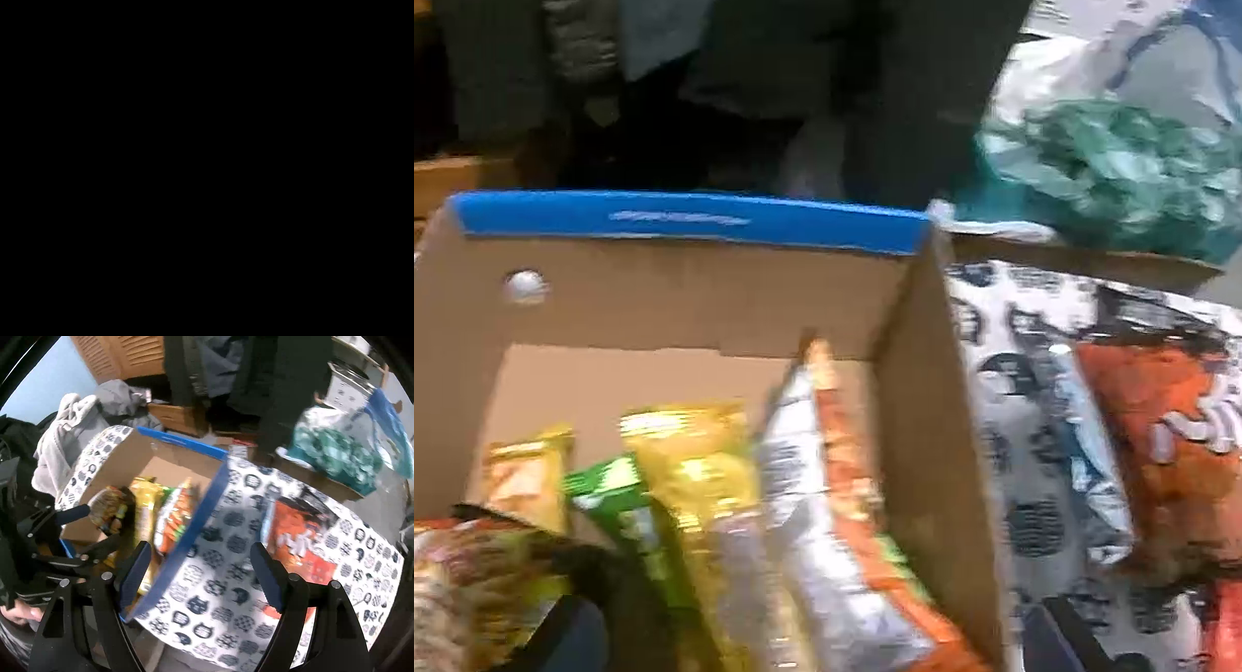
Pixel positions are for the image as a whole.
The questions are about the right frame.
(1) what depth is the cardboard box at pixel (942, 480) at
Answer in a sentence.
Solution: Measured from the camera, the cardboard box at pixel (942, 480) is 23.5 centimetres away.
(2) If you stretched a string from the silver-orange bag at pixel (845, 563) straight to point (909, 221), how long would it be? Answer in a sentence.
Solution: The estimated distance from point (909, 221) to the silver-orange bag at pixel (845, 563) is 15.0 centimetres.
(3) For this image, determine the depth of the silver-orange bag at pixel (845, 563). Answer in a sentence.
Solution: Relative to the camera, the silver-orange bag at pixel (845, 563) sits at a depth of 20.1 centimetres.
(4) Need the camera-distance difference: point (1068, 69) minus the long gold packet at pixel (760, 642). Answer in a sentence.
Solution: Compared with the long gold packet at pixel (760, 642), point (1068, 69) is farther from the lens by 41.2 centimetres.
